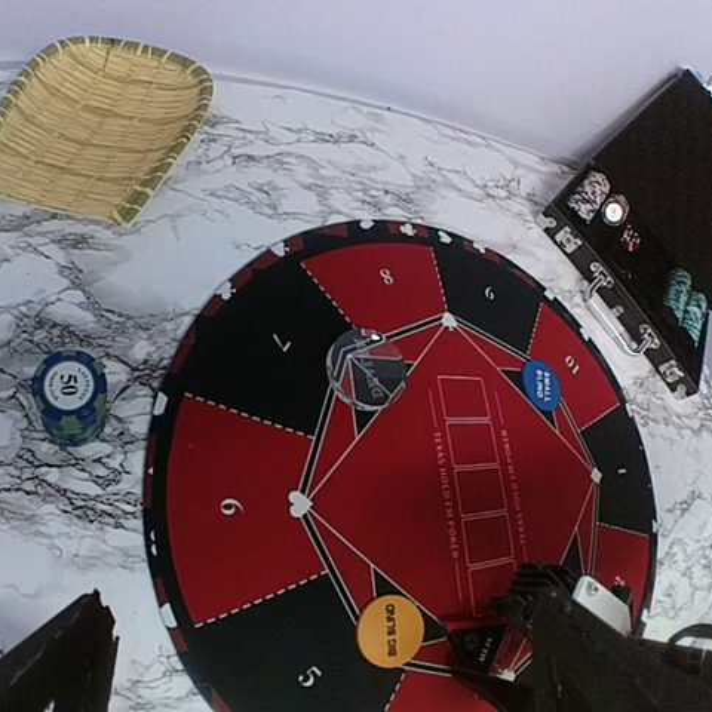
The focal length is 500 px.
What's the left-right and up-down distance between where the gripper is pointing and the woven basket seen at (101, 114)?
18.6 centimetres left, 13.0 centimetres up
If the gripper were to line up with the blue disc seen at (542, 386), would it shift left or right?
Right
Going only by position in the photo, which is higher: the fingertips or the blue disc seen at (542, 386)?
The blue disc seen at (542, 386)
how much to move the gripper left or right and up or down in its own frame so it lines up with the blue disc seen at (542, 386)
20.1 centimetres right, 10.5 centimetres down
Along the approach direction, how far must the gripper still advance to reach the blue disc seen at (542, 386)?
31.3 centimetres
